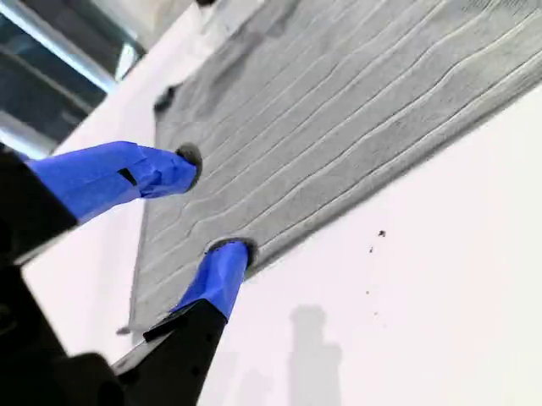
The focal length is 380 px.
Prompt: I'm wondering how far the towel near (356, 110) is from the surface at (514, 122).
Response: 77 mm.

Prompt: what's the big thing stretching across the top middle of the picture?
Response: a gray striped cloth

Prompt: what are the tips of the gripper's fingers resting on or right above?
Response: they're at the gray striped cloth lying on the white surface.

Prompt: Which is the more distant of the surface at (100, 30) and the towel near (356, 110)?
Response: The surface at (100, 30).

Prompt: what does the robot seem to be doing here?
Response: handling a cloth, maybe to fold or move it

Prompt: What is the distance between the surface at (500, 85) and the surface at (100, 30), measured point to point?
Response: 2351 mm.

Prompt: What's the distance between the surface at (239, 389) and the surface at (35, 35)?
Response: 2267 mm.

